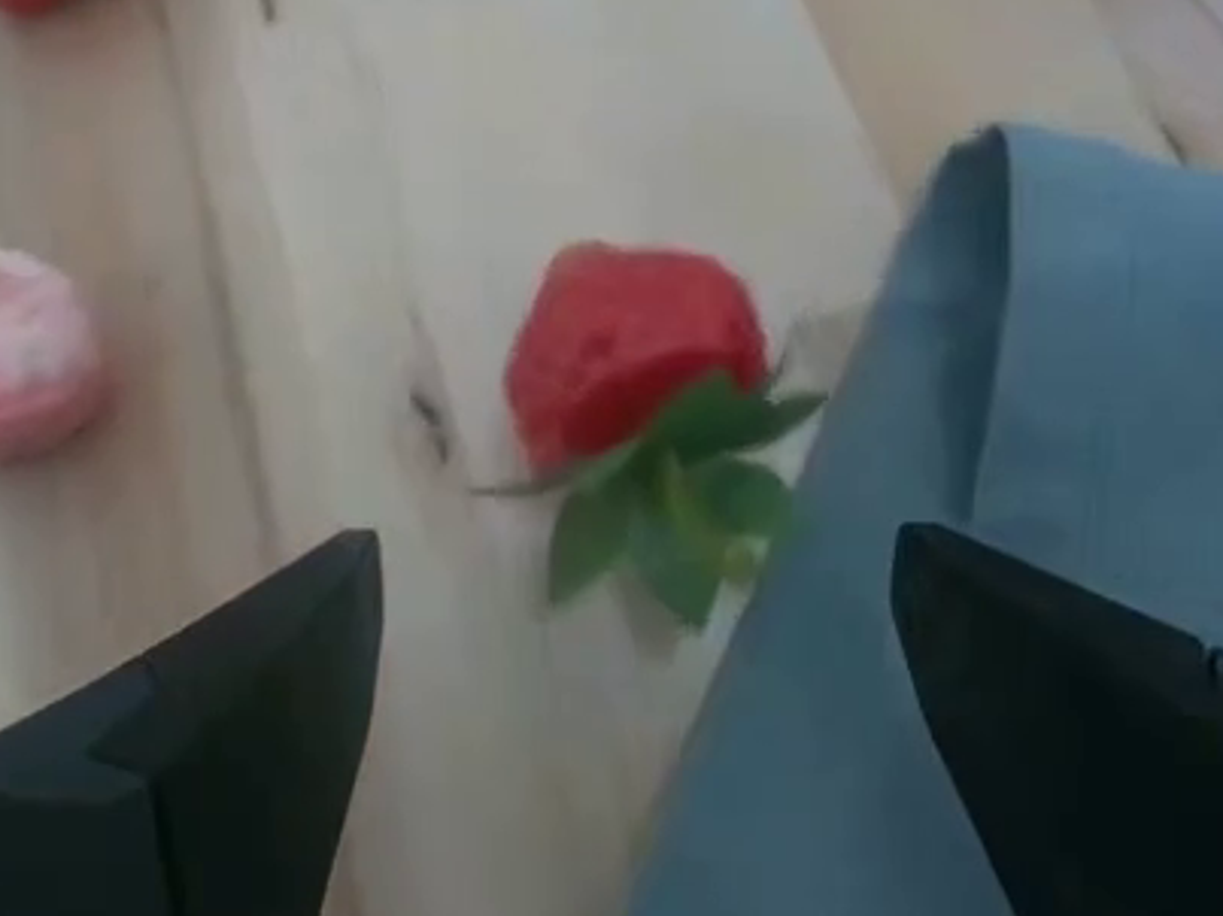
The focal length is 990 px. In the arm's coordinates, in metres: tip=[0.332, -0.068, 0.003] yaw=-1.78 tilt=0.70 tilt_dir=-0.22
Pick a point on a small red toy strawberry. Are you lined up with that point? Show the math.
Small red toy strawberry: at (635, 377)
Where the gripper would land if lowered straight down: (632, 576)
Error right in the picture ≈ -0.001 m
Error up in the picture ≈ 0.020 m
Picture right, in the arm's axes = (cos(yaw), sin(yaw)) = (cos(-1.78), sin(-1.78)) = (-0.208, -0.978)
Picture up, in the arm's axes = (-sin(yaw), cos(yaw)) = (0.978, -0.208)
Move = error right × picture right + error up × picture up = -0.001 × (-0.208, -0.978) + 0.020 × (0.978, -0.208) = (0.020, -0.003) m
Goal = tip + move = (0.332, -0.068) + (0.020, -0.003) = (0.352, -0.071) m
Distance to move = √(0.020² + (-0.003)²) = 0.02022 m
Lined up (within 0.02 m)? 0.02022 ≥ 0.02, so no
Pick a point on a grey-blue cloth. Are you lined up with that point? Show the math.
Grey-blue cloth: at (1182, 383)
Where the gripper would land if lowered straight down: (632, 576)
Error right in the picture ≈ 0.069 m
Error up in the picture ≈ 0.024 m
Picture right, in the arm's axes = (cos(yaw), sin(yaw)) = (cos(-1.78), sin(-1.78)) = (-0.208, -0.978)
Picture up, in the arm's axes = (-sin(yaw), cos(yaw)) = (0.978, -0.208)
Move = error right × picture right + error up × picture up = 0.069 × (-0.208, -0.978) + 0.024 × (0.978, -0.208) = (0.009, -0.072) m
Goal = tip + move = (0.332, -0.068) + (0.009, -0.072) = (0.341, -0.140) m
Distance to move = √(0.009² + (-0.072)²) = 0.073 m
Lined up (within 0.02 m)? 0.073 ≥ 0.02, so no
